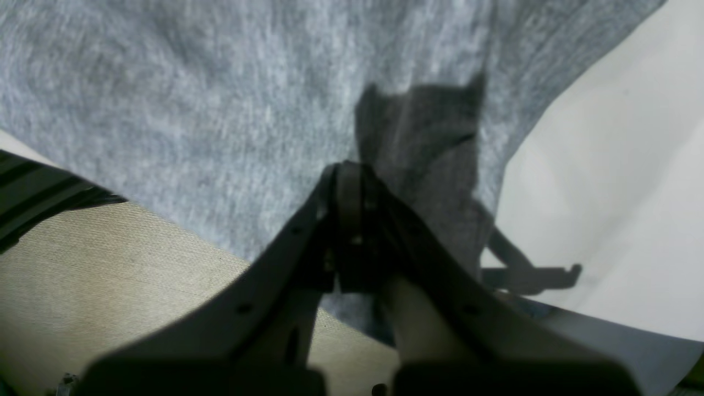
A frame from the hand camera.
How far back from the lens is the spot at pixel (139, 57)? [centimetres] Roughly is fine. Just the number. 13
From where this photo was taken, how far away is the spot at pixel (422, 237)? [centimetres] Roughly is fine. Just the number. 8
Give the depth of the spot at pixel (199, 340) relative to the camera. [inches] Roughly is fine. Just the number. 2
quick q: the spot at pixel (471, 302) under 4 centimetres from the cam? No.
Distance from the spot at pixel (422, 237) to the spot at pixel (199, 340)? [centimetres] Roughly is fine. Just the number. 6
